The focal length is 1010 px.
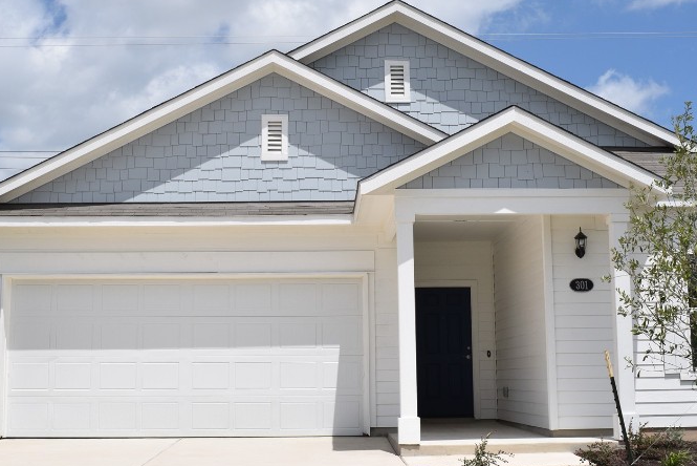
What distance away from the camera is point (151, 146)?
15.6 metres

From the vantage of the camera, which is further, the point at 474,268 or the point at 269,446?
the point at 474,268

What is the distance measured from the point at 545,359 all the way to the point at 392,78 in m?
6.41

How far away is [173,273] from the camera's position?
14.5 metres

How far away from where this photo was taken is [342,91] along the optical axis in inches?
612

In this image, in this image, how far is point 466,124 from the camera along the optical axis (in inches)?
685

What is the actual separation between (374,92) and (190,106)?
351cm

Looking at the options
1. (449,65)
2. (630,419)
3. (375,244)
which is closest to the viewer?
(630,419)

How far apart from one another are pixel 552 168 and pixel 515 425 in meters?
4.44

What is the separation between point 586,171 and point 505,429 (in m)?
4.07

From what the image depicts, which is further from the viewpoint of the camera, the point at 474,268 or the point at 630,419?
the point at 474,268

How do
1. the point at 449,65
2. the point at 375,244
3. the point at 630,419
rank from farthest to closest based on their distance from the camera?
the point at 449,65 → the point at 375,244 → the point at 630,419

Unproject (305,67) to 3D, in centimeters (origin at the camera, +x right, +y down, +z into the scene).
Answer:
(-67, -256, 1559)

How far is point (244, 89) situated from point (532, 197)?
551 cm

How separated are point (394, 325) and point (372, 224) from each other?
148cm

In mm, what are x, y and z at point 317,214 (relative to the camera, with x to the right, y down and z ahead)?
(-444, -262, 14297)

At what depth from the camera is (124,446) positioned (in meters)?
13.4

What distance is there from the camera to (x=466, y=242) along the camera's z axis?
1660cm

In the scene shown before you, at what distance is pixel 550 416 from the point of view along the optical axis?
1291 centimetres

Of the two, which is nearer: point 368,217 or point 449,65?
point 368,217

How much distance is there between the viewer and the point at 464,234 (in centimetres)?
1565

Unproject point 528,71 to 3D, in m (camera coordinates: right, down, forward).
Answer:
(3.04, -2.71, 16.97)

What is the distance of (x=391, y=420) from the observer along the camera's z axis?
46.7ft
